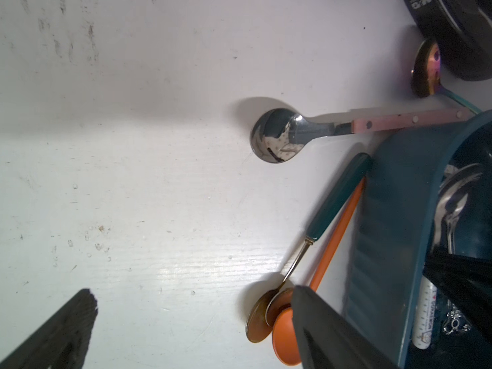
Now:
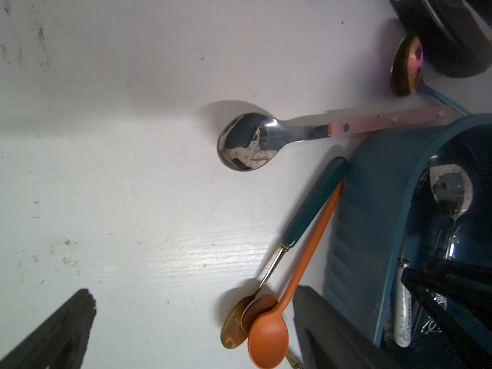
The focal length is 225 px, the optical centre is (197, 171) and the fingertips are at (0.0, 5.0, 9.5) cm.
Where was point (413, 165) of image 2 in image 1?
[440, 156]
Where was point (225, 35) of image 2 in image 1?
[256, 36]
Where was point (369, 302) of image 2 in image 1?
[398, 296]
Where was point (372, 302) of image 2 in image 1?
[401, 296]
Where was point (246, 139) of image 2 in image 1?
[277, 131]
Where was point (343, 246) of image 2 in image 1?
[368, 240]
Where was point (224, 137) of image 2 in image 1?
[261, 126]
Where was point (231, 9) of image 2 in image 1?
[262, 13]
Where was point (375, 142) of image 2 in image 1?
[397, 138]
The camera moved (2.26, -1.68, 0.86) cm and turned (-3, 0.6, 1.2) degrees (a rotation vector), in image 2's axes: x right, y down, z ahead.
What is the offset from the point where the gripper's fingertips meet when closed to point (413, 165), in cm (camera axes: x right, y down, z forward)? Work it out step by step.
Match in image 1: (440, 156)
Lens distortion: small
With the camera's turn undone = (440, 156) rotated by (3, -0.6, -1.2) degrees = (436, 139)
Disparity in y = 139 − 165 = -26 px
Pixels from centre = 139 − 171 = -32 px
Depth = (focal length × move down − pixels from centre × move ahead) / disparity = (225 × (-1.68) − (-32) × 0.86) / (-26) = (-378 − (-27.52)) / (-26) = -350.48 / (-26) = 13.5 cm
Right of the camera ≈ 13.1 cm
Down from the camera ≈ -0.3 cm
Offset = (right, down, depth) − fingertips = (13.1, -0.3, 13.5) − (0.0, 5.0, 9.5) = (13.1, -5.3, 4.0) cm
Between the fingers? no
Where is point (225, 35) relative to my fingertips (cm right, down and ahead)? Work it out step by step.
Match in image 1: (256, 36)
Lens distortion: small
With the camera's turn undone = (256, 36) rotated by (3, -0.6, -1.2) degrees = (252, 19)
Disparity in x = 252 − 225 = 27 px
Pixels from centre = 252 − 197 = 55 px
Depth = (focal length × move right − pixels from centre × move ahead) / disparity = (225 × 2.26 − 55 × 0.86) / 27 = (508.5 − 47.3) / 27 = 461.2 / 27 = 17.1 cm
Right of the camera ≈ 2.2 cm
Down from the camera ≈ -9.7 cm
Offset = (right, down, depth) − fingertips = (2.2, -9.7, 17.1) − (0.0, 5.0, 9.5) = (2.2, -14.7, 7.6) cm
Between the fingers? no
